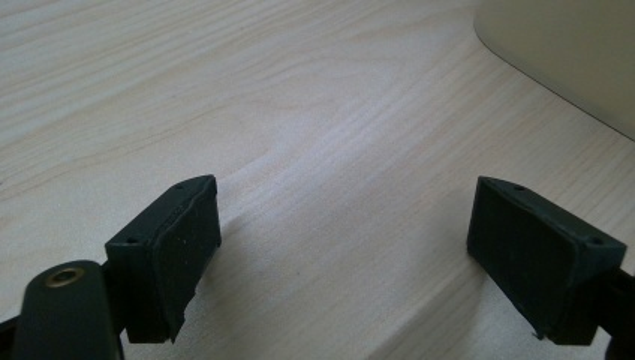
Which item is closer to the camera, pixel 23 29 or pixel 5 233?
pixel 5 233

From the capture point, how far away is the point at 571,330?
0.238 feet

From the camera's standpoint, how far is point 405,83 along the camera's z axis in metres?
0.163

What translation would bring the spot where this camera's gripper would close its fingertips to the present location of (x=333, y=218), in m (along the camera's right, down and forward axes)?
(-0.004, 0.007, 0.014)

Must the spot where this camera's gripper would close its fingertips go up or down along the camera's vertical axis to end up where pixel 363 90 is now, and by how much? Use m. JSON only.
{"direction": "up", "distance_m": 0.051}

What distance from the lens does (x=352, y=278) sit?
116 mm

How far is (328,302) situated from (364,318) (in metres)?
0.013

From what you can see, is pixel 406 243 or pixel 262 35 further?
pixel 262 35

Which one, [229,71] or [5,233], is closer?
[5,233]

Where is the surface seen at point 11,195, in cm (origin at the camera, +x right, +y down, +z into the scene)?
(-12.3, 0.6, 12.9)

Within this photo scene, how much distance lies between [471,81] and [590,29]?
4.8 cm

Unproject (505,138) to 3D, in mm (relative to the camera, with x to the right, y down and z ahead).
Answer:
(85, -19, 146)

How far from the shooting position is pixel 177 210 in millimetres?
78

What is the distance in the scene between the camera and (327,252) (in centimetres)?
12.0

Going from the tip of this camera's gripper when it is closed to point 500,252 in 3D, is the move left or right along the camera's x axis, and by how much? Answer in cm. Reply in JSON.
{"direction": "right", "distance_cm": 4.0}

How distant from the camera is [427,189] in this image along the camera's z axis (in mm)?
134

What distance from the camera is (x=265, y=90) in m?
0.159

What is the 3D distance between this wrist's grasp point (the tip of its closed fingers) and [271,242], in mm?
33

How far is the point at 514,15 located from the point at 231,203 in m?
0.158

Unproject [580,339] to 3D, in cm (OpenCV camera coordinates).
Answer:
(5.9, 3.6, 7.3)

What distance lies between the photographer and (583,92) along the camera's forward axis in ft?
0.478

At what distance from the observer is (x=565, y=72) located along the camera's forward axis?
147mm

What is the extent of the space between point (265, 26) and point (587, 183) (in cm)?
17.1

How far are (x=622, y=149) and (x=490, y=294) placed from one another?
94mm
